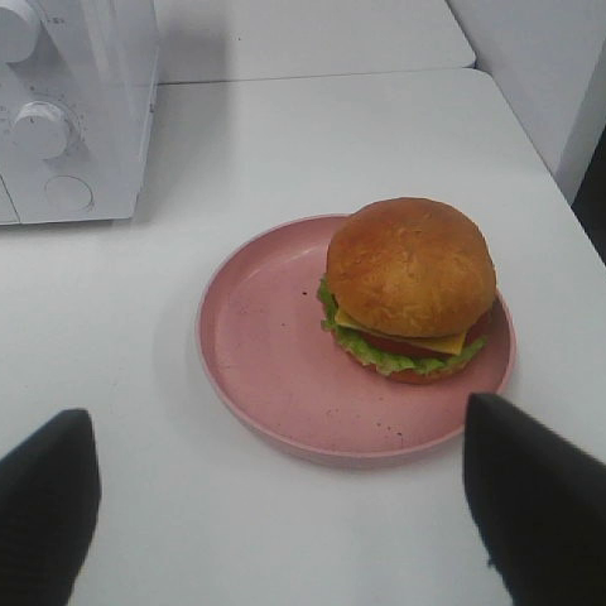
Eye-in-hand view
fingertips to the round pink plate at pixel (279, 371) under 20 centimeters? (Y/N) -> N
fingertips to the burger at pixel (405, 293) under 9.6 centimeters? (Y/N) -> N
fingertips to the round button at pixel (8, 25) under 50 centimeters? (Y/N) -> Y
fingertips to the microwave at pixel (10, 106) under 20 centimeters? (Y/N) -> N
